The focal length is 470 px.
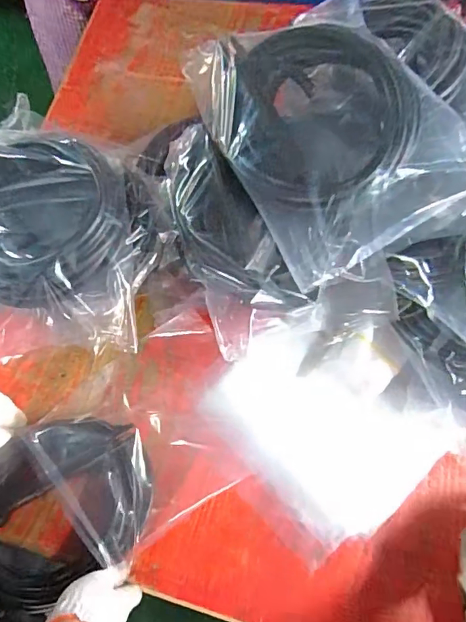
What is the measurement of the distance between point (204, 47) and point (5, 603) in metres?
0.72

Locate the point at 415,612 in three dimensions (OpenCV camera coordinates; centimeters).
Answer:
(22.5, 37.8, 57.4)

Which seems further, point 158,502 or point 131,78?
point 131,78

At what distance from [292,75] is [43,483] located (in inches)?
23.72

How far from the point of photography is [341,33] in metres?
0.65

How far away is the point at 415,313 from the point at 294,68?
0.35 metres

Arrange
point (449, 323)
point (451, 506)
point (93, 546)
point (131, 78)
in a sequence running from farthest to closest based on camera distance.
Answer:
point (131, 78) > point (451, 506) > point (449, 323) > point (93, 546)

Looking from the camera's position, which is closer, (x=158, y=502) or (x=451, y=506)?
(x=158, y=502)

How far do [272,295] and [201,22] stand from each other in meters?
0.58

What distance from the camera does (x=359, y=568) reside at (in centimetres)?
59.5

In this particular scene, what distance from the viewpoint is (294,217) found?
0.60 m

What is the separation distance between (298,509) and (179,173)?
0.48 m

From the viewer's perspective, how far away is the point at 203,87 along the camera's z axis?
0.65 metres

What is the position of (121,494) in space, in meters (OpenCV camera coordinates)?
(-0.138, 0.228, 0.541)

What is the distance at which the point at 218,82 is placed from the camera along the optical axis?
637mm

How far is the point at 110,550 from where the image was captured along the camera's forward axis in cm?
52.4

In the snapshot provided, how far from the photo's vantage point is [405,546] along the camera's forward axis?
0.61m

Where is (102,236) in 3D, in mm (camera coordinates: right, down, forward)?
(-164, -89, 580)

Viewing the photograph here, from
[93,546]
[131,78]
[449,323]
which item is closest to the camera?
[93,546]

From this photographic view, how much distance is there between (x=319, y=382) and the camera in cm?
67.8

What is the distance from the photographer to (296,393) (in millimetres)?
677

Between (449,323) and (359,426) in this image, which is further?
(359,426)

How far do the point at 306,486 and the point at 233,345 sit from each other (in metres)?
0.24
